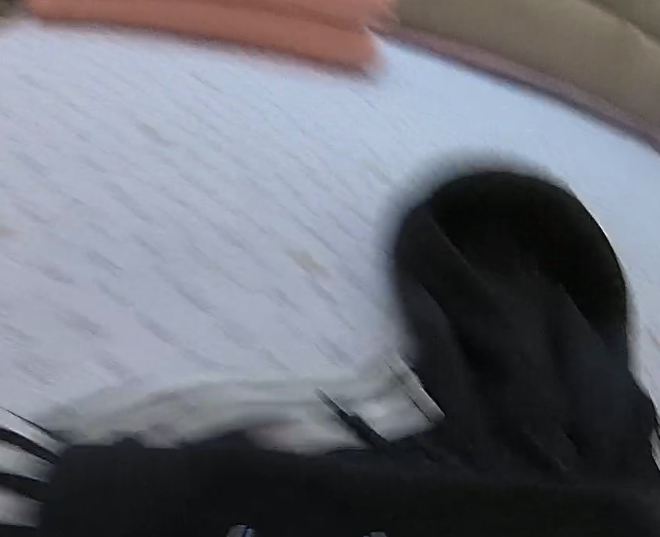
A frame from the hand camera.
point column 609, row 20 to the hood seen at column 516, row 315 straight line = 1.65 m
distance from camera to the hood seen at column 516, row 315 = 0.41 m
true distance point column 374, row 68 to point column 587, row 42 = 0.96 m
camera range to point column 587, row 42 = 1.64 m
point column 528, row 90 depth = 1.54 m
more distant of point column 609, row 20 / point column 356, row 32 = Point column 609, row 20
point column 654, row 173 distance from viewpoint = 1.32 m
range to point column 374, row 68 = 1.09 m
